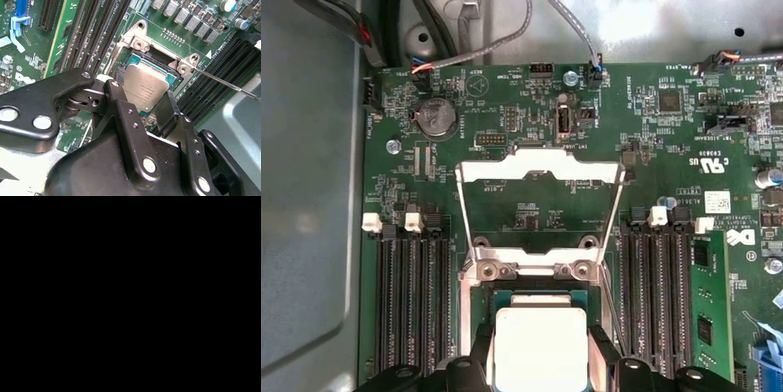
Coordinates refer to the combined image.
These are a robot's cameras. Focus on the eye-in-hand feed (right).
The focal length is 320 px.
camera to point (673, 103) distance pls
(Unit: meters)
Approximately 0.168 m.
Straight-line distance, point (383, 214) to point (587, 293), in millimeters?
Approximately 112 mm.
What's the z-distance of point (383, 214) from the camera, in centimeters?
Approximately 16.9 cm.
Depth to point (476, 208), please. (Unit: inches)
Approximately 6.6 in.
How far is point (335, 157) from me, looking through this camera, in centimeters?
Approximately 15.2 cm.
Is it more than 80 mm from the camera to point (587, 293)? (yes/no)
Yes.
